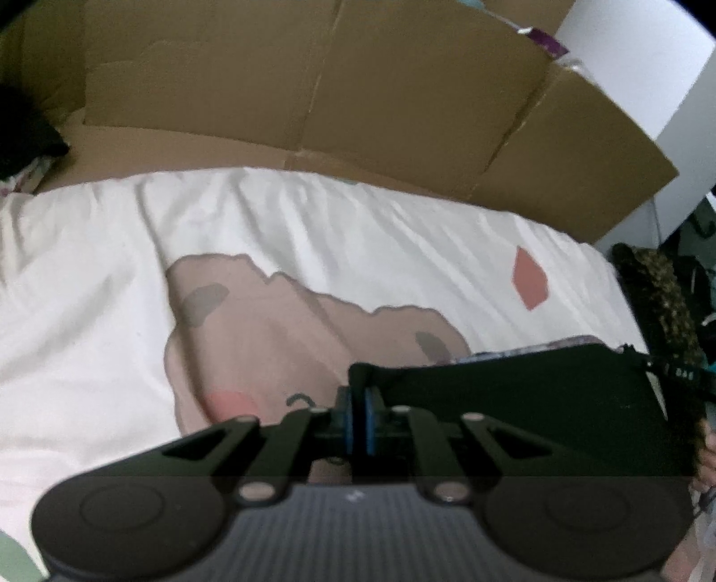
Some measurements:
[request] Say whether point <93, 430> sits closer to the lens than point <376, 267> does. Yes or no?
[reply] Yes
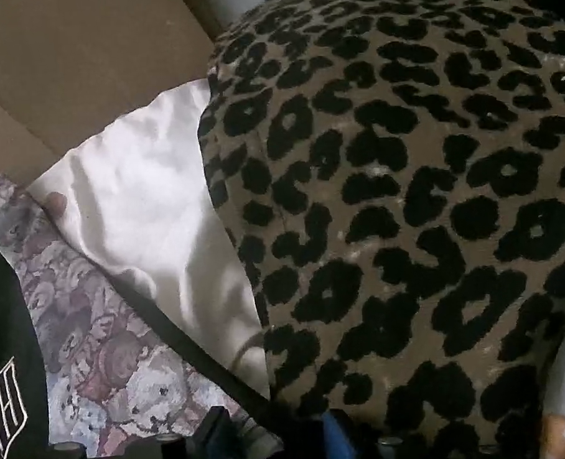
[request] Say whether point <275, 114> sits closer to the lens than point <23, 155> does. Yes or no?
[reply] Yes
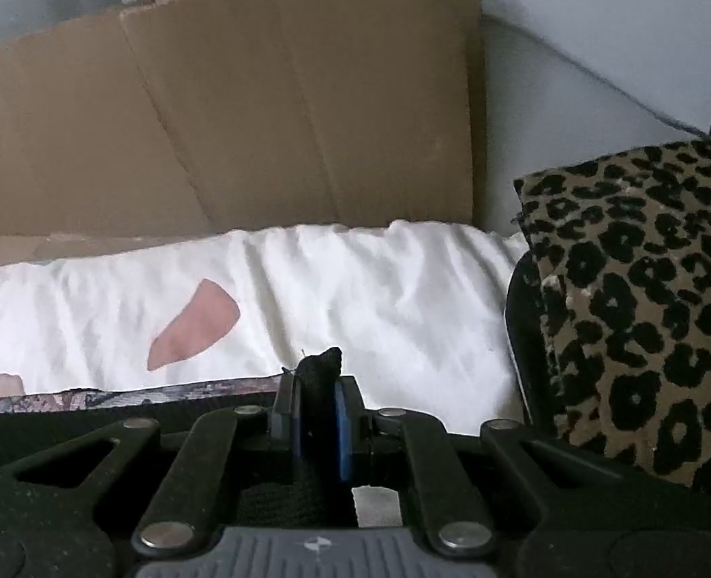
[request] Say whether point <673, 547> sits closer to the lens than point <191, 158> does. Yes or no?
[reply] Yes
